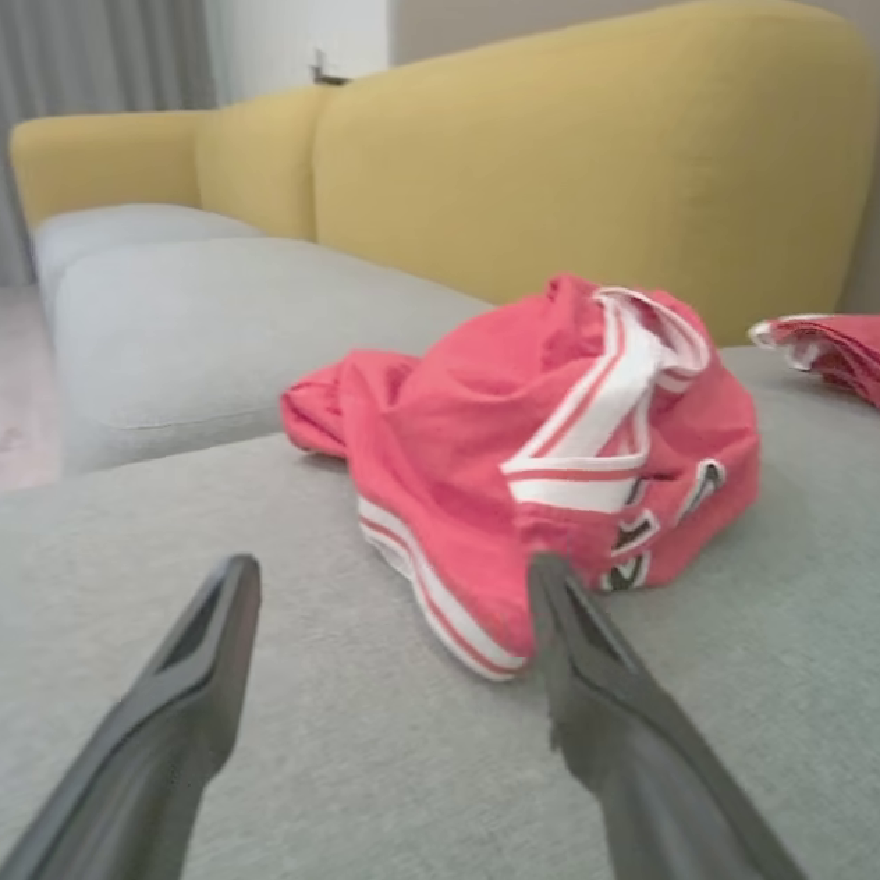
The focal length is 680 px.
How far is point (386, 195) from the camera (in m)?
1.277
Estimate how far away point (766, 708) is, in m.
0.226
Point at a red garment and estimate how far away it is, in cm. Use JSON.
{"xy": [556, 435], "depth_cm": 23.5}
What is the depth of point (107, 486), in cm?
37.4
